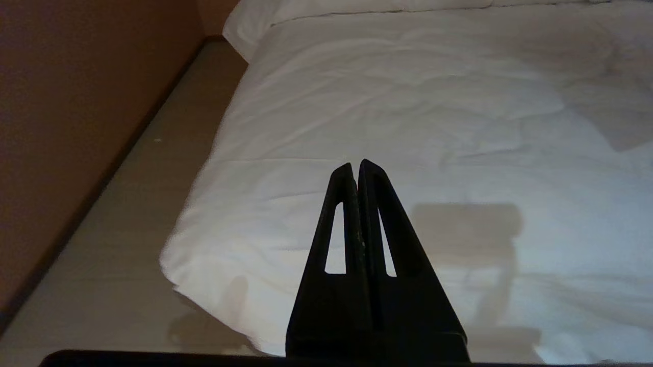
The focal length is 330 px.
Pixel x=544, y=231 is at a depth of 42.7 cm.
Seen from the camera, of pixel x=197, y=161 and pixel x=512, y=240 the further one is pixel x=197, y=161.
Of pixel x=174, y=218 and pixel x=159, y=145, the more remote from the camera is pixel x=159, y=145.
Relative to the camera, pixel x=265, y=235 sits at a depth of 43.6 cm.
